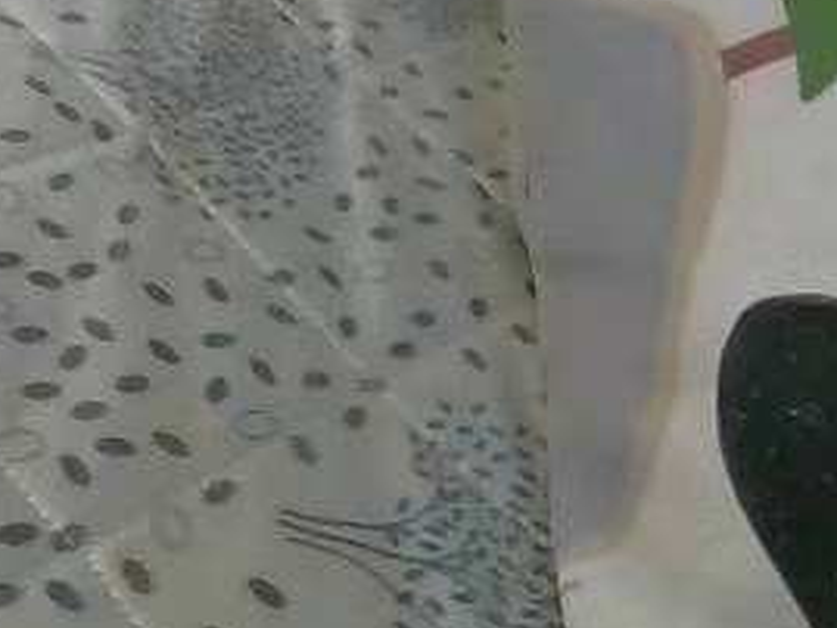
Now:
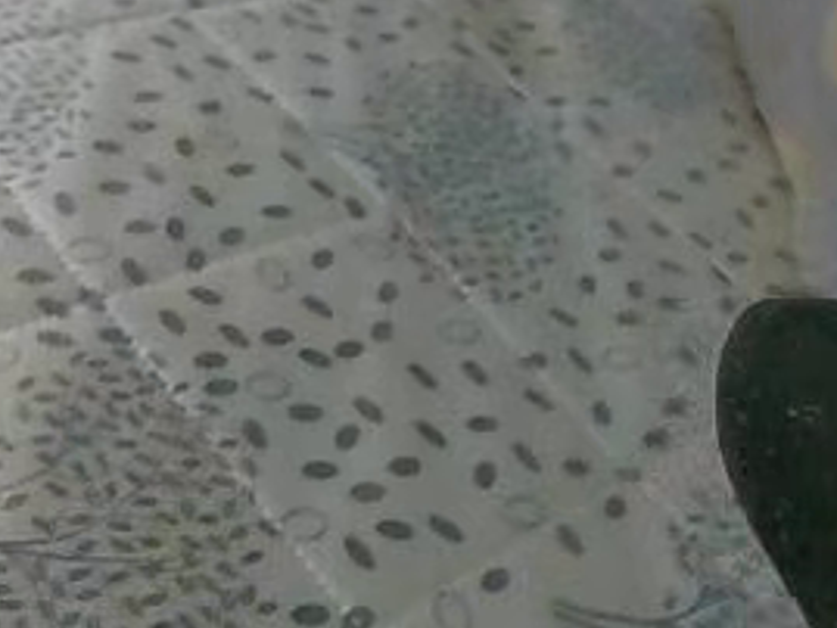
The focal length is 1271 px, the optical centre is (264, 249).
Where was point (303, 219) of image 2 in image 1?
[44, 142]
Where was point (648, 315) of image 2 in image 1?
[403, 230]
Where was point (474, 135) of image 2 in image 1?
[236, 57]
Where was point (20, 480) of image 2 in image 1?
out of view
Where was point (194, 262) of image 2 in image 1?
out of view
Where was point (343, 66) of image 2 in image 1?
out of view
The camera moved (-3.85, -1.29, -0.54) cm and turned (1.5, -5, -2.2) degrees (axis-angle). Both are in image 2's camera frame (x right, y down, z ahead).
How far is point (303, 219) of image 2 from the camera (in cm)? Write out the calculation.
Same point in image 1: (44, 142)
Lens distortion: small
With the camera's turn undone = (44, 142) rotated by (-1.5, 5, 2.2) degrees = (161, 170)
Shift in x = 161 - 303 = -142 px
Pixels from centre = 161 - 264 = -103 px
Depth = (focal length * move right - pixels from centre * move ahead) / shift = (1271 * (-3.85) - (-103) * (-0.54)) / (-142) = (-4893.35 - 55.62) / (-142) = -4948.97 / (-142) = 34.9 cm
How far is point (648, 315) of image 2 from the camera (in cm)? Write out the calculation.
Same point in image 1: (403, 230)
Lens distortion: small
With the camera's turn undone = (403, 230) rotated by (-1.5, 5, 2.2) degrees = (517, 271)
Shift in x = 517 - 648 = -131 px
Pixels from centre = 517 - 264 = 253 px
Depth = (focal length * move right - pixels from centre * move ahead) / shift = (1271 * (-3.85) - 253 * (-0.54)) / (-131) = (-4893.35 - (-136.62)) / (-131) = -4756.73 / (-131) = 36.3 cm
